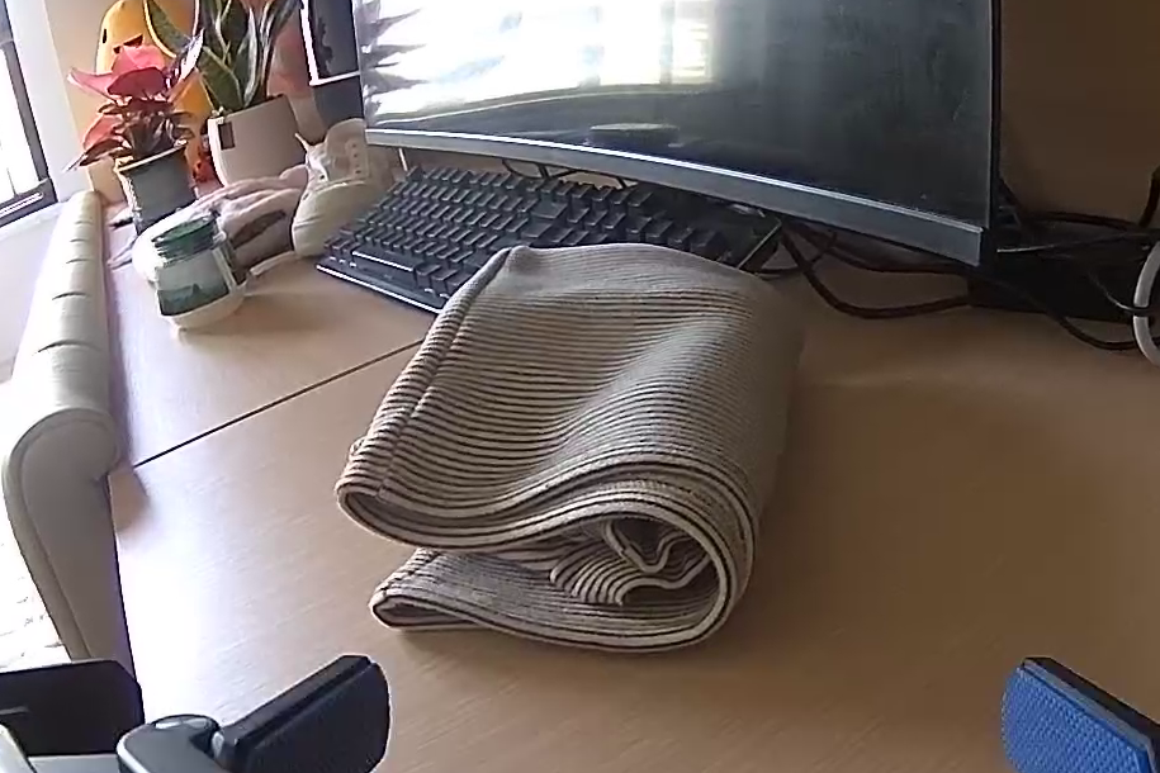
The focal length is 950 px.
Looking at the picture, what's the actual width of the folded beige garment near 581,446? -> I'd put it at 0.149 m.
